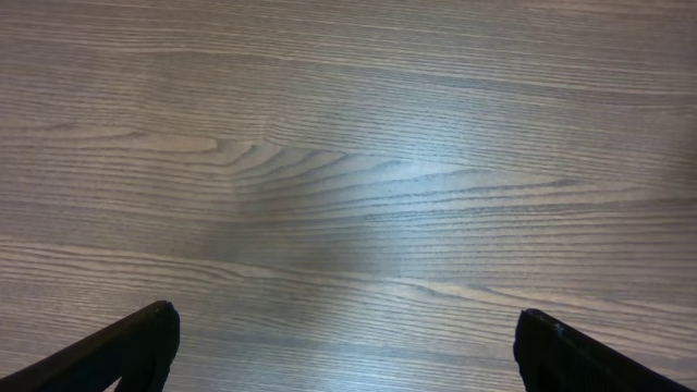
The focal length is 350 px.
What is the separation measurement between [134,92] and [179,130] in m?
0.060

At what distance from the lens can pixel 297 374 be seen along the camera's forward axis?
36.0cm

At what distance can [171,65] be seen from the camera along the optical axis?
35.9 cm

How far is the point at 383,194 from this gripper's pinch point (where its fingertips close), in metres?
0.272

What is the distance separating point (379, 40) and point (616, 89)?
25.4 cm

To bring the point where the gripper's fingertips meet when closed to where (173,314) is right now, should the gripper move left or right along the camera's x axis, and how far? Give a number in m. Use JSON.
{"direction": "left", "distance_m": 0.047}

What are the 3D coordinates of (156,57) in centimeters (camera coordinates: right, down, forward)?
(-19.8, -14.3, 35.9)

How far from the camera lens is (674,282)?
367 millimetres

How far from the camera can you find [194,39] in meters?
0.360

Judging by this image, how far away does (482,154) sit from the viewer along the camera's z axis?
36.4cm

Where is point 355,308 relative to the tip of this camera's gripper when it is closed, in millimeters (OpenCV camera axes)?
(7, 80, 266)

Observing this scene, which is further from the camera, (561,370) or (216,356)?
(216,356)

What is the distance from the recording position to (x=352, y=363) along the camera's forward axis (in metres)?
0.361

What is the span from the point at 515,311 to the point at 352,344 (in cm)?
17.2

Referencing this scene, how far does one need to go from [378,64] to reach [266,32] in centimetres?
12.0

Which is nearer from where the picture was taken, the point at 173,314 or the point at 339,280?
the point at 173,314

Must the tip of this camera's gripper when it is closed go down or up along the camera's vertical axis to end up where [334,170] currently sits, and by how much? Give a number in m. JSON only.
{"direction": "up", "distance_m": 0.061}

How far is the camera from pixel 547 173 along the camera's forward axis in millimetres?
365

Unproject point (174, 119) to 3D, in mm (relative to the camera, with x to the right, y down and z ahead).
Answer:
(-178, -79, 359)

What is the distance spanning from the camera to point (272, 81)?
0.361m

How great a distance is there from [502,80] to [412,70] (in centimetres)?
9.5

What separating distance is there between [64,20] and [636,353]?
683 millimetres

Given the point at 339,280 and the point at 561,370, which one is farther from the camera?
the point at 339,280

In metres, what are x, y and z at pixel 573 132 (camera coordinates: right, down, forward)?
(0.234, -0.068, 0.366)

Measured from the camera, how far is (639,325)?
0.366 m
